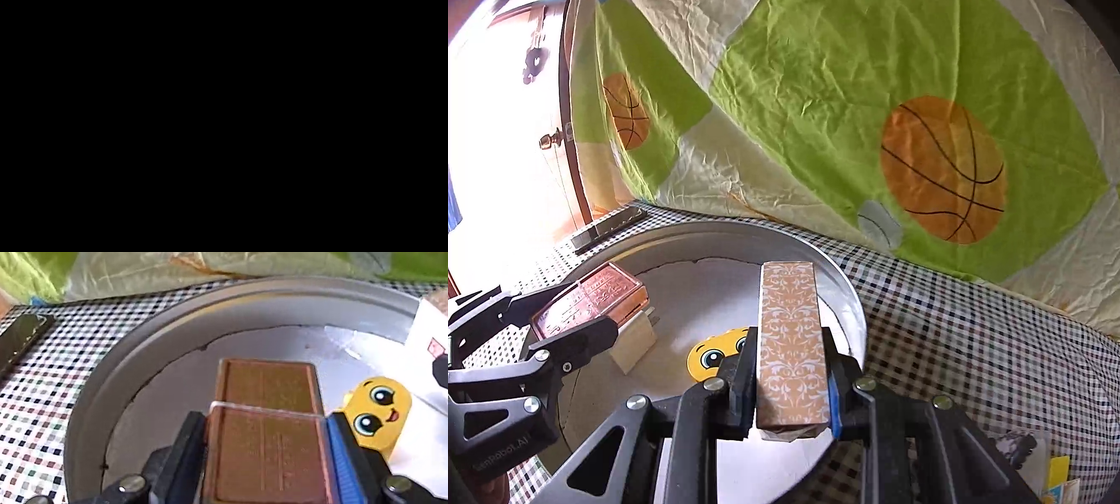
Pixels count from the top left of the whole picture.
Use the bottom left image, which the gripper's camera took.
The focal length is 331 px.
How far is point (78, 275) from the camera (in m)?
0.348
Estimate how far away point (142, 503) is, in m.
0.070
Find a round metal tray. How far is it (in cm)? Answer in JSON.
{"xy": [86, 417], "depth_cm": 17.2}
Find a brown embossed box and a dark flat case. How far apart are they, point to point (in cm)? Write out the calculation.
Brown embossed box: pixel (267, 471), depth ≈ 9.6 cm
Dark flat case: pixel (5, 358), depth ≈ 29.2 cm
Difference across the image ≈ 29.8 cm
Depth difference = 29.2 − 9.6 = 19.6 cm
Straight-line distance = √(difference across the image² + depth difference²) = √(29.8² + 19.6²) = 35.7 cm
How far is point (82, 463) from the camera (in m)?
0.156
